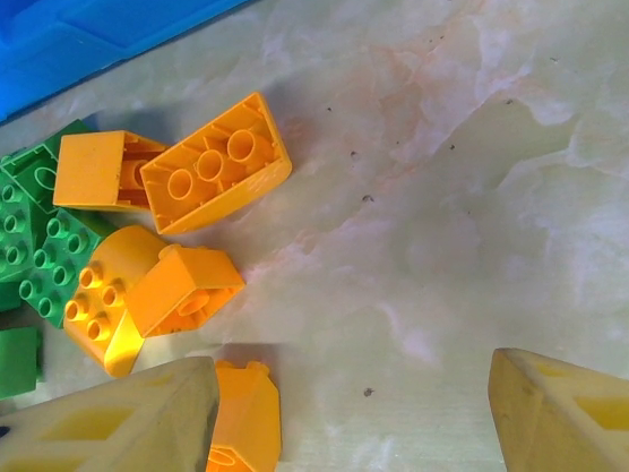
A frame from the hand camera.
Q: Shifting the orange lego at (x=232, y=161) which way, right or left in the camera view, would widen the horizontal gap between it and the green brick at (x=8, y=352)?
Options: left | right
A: right
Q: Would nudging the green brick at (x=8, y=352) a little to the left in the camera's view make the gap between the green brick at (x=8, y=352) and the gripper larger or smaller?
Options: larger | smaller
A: larger
